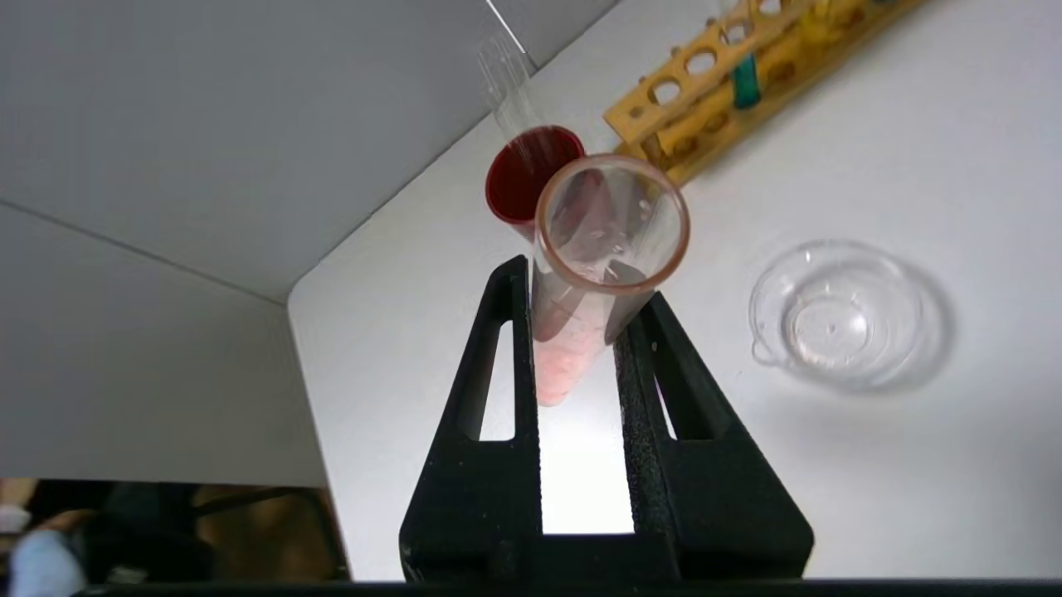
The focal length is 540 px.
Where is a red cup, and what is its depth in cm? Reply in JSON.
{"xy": [543, 150], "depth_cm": 41.2}
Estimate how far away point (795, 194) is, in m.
0.384
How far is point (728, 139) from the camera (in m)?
0.410
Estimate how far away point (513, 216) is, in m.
0.419
